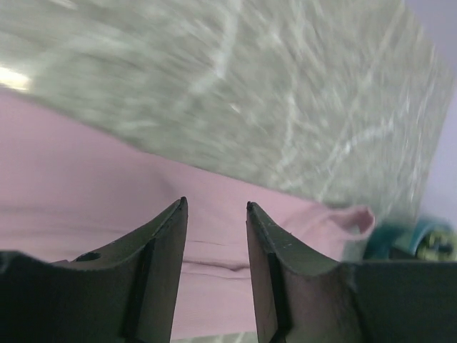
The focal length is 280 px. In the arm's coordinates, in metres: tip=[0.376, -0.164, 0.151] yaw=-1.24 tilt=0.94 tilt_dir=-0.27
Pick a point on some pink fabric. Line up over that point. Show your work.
Pink fabric: at (78, 189)
Going straight down, the gripper lands at: (132, 174)
Error right in the picture ~ -0.045 m
Error up in the picture ~ -0.009 m
Picture right, in the arm's axes = (cos(yaw), sin(yaw)) = (cos(-1.24), sin(-1.24)) = (0.325, -0.946)
Picture up, in the arm's axes = (-sin(yaw), cos(yaw)) = (0.946, 0.325)
Move = error right * picture right + error up * picture up = -0.045 * (0.325, -0.946) + (-0.009) * (0.946, 0.325) = (-0.023, 0.040) m
Target = tip + move = (0.376, -0.164) + (-0.023, 0.040) = (0.353, -0.124) m
Distance to move = sqrt((-0.023)**2 + 0.040**2) = 0.046 m
Lined up before moving (within 0.02 m)? 0.046 >= 0.02, so no
